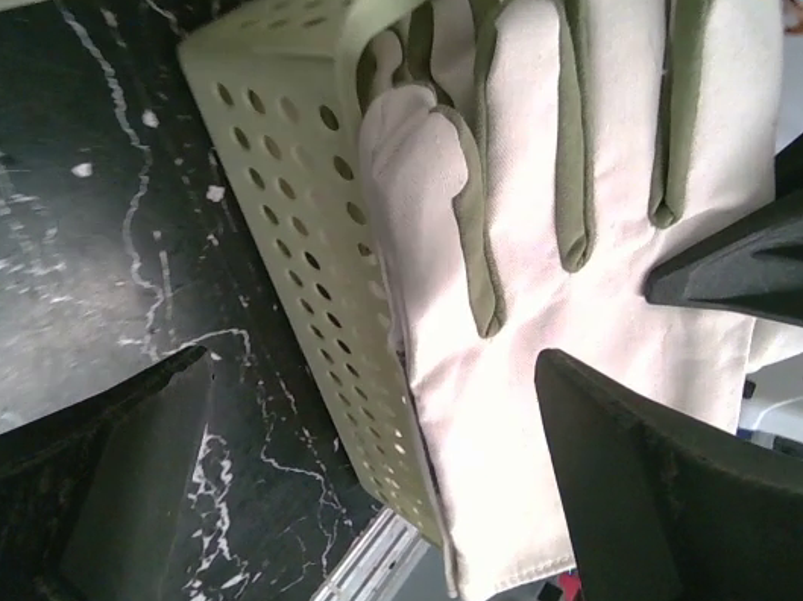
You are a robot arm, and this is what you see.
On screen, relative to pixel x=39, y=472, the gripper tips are higher.
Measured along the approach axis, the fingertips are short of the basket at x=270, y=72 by 6 centimeters.
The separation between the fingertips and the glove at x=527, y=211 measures 6 centimeters.
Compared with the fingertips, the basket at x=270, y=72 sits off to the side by 3 centimeters left.
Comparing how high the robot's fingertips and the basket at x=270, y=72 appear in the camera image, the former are lower.
